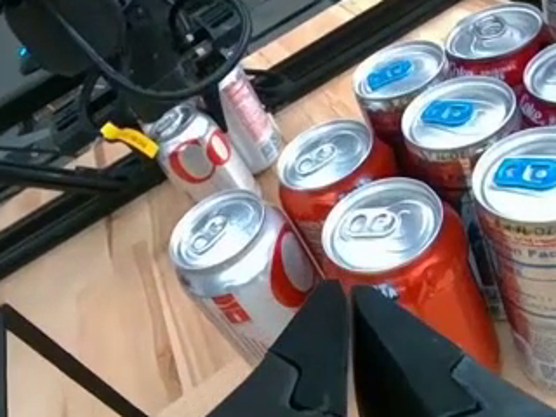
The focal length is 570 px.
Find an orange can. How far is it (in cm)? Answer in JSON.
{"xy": [336, 157], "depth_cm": 29.1}
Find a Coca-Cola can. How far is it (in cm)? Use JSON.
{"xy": [247, 273], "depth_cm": 27.0}
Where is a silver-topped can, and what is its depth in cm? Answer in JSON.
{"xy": [548, 171], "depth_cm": 21.5}
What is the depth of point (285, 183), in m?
0.29
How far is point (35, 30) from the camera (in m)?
0.33
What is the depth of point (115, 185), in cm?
66.5
